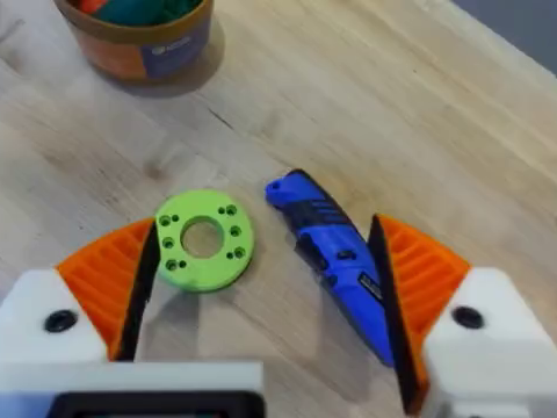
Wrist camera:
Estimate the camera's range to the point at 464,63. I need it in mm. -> 499
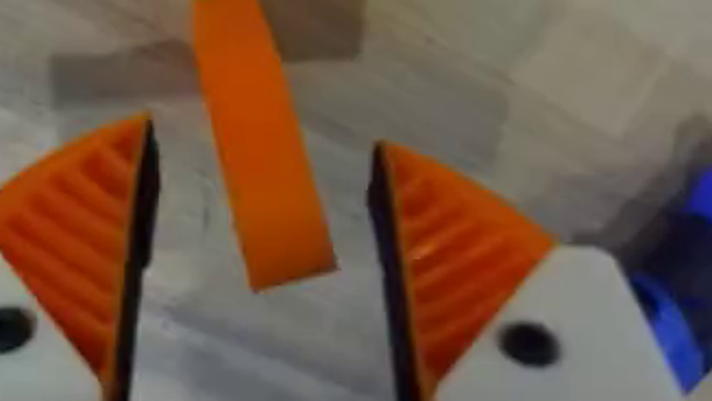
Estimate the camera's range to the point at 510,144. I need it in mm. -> 275
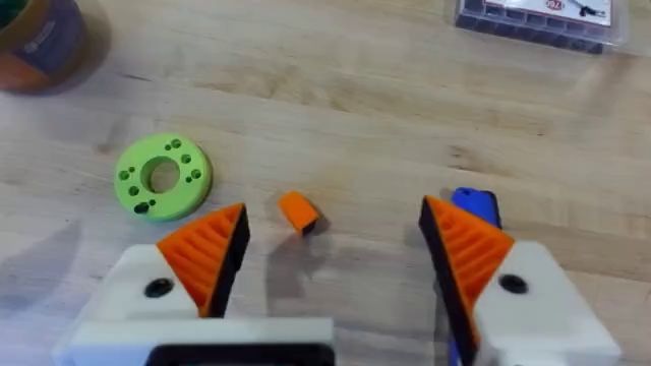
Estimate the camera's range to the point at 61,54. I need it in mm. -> 367
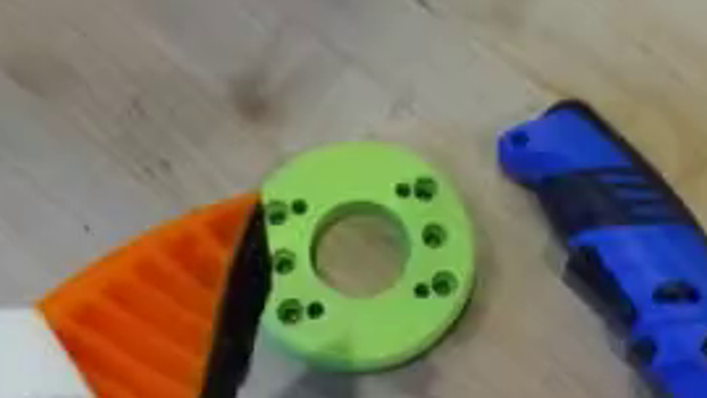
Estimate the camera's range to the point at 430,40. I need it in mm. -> 414
